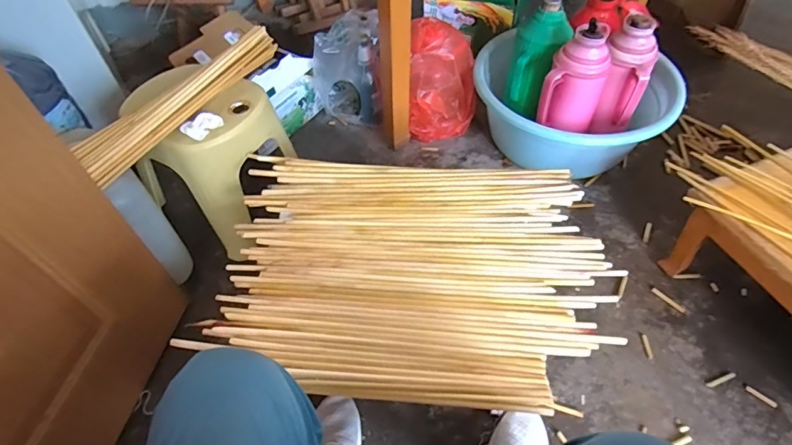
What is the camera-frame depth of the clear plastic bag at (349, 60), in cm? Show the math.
Edges: (352, 9), (351, 123)
Actual size parallel to the image plane ≈ 31.0 cm
Apparent size = sqrt((352 - 351)^2 + (123 - 9)^2) = 114 px
Focal length ≈ 450 px
Distance = focal length * actual size / apparent size = 450 * 31.0 / 114 = 122.4 cm
